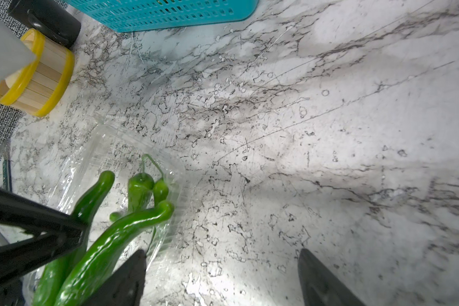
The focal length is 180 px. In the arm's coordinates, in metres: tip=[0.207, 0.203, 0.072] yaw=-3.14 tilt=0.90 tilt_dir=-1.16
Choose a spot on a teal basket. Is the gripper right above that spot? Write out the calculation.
Teal basket: pixel (124, 15)
Spot straight below the gripper: (255, 249)
Offset right in the image ≈ -0.173 m
Offset up in the image ≈ 0.293 m
Image right, in the arm's axes = (cos(yaw), sin(yaw)) = (cos(-3.14), sin(-3.14)) = (-1.000, -0.002)
Image up, in the arm's axes = (-sin(yaw), cos(yaw)) = (0.002, -1.000)
Move = offset right * image right + offset up * image up = -0.173 * (-1.000, -0.002) + 0.293 * (0.002, -1.000) = (0.174, -0.293) m
Goal = tip + move = (0.207, 0.203) + (0.174, -0.293) = (0.381, -0.090) m
Length of the move = sqrt(0.174^2 + (-0.293)^2) = 0.341 m
Lined up (within 0.02 m)? 0.341 >= 0.02, so no
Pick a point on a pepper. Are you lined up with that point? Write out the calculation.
Pepper: pixel (57, 269)
Spot straight below the gripper: (255, 249)
Offset right in the image ≈ -0.104 m
Offset up in the image ≈ -0.010 m
Image right, in the arm's axes = (cos(yaw), sin(yaw)) = (cos(-3.14), sin(-3.14)) = (-1.000, -0.002)
Image up, in the arm's axes = (-sin(yaw), cos(yaw)) = (0.002, -1.000)
Move = offset right * image right + offset up * image up = -0.104 * (-1.000, -0.002) + (-0.010) * (0.002, -1.000) = (0.104, 0.010) m
Goal = tip + move = (0.207, 0.203) + (0.104, 0.010) = (0.311, 0.213) m
Length of the move = sqrt(0.104^2 + 0.010^2) = 0.104 m
Lined up (within 0.02 m)? 0.104 >= 0.02, so no
